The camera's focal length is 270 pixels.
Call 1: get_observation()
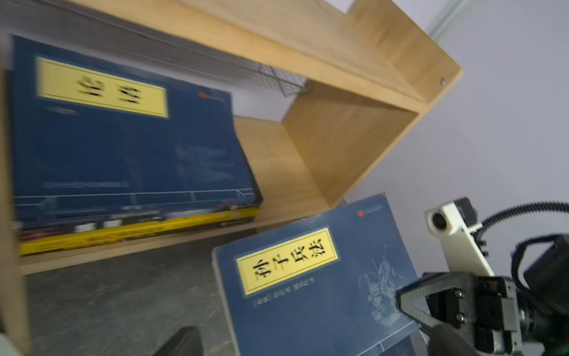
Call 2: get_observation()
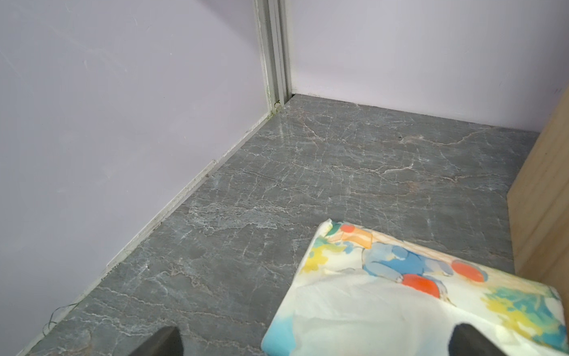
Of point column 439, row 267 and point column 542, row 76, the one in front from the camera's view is point column 439, row 267.
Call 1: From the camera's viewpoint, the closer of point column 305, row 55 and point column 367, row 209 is point column 305, row 55.
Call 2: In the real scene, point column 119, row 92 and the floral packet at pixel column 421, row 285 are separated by 298mm, point to point.
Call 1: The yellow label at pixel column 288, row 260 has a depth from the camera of 236mm.
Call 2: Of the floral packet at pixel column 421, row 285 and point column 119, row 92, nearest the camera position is the floral packet at pixel column 421, row 285.
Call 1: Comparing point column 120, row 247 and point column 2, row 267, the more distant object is point column 120, row 247.
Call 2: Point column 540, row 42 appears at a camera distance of 303mm.
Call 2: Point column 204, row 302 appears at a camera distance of 216mm.
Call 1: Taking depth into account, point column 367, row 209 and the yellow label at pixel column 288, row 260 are 98mm apart.
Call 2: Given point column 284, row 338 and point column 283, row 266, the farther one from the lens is point column 283, row 266.
